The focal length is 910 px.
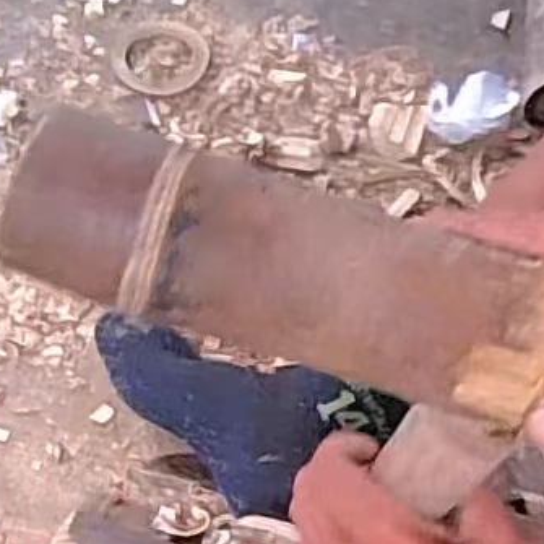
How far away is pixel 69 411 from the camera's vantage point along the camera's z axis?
695 millimetres

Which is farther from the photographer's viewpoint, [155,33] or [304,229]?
[155,33]

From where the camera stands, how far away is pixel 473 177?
82.1 cm

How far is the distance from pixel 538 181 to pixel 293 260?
0.856 ft

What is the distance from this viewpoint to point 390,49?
0.91m

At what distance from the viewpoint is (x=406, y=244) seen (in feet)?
1.11

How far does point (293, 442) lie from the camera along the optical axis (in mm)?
576

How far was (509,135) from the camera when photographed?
83.2cm

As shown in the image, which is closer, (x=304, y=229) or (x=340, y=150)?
(x=304, y=229)

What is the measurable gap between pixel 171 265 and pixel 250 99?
1.888 feet

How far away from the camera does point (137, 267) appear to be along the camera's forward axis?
31.5 centimetres

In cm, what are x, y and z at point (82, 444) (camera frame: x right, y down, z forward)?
(-14.5, 13.2, 68.1)

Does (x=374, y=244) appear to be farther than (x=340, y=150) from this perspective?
No

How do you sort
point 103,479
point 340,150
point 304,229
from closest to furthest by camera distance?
point 304,229, point 103,479, point 340,150

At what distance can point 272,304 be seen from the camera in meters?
0.32

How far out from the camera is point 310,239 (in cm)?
32.5

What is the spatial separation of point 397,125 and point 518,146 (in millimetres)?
107

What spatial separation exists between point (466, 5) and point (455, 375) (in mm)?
692

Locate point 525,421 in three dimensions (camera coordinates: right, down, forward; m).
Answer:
(0.090, 0.054, 0.340)

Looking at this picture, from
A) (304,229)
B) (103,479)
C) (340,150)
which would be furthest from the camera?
(340,150)

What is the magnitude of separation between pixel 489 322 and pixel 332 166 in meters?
0.51

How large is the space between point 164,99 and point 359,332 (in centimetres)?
58.1

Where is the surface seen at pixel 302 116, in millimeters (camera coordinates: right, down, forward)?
(27, -146, 860)
